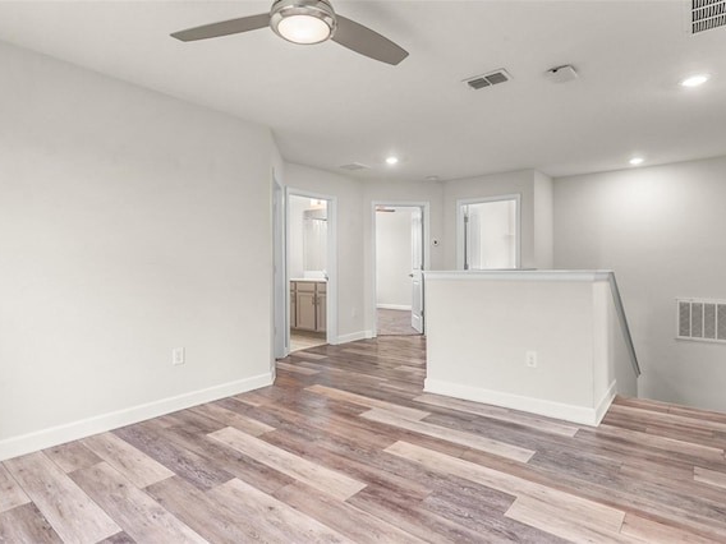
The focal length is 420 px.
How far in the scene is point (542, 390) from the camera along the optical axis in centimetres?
309

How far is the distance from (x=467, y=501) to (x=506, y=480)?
12.0 inches

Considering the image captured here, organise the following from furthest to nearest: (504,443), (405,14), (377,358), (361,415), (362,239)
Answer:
(362,239)
(377,358)
(361,415)
(504,443)
(405,14)

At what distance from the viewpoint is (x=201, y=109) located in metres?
3.39

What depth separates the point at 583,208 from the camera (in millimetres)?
5973

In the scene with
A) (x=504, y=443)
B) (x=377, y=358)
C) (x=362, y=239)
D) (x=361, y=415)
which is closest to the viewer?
(x=504, y=443)

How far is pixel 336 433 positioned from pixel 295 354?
260cm

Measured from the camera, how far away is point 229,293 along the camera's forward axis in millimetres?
3584

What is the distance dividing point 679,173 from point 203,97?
558cm

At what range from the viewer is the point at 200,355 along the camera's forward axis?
11.1 feet

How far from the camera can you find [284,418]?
3046 millimetres

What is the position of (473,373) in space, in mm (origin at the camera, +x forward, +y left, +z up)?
(3444, -915, -841)

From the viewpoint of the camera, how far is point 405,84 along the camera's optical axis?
303 cm

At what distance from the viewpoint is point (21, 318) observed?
98.9 inches

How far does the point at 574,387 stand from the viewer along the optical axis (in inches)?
116

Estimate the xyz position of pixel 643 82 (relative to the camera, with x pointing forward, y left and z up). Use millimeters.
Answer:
(2951, -2003, 1354)

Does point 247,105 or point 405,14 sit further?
point 247,105

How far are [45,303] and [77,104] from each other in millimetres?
1289

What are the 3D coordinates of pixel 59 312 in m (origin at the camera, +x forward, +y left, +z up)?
(2.66, 1.90, -0.25)

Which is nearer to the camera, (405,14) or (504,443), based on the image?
(405,14)

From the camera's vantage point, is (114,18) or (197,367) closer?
(114,18)

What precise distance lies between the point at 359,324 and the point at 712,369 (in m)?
4.53

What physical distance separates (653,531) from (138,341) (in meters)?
3.14
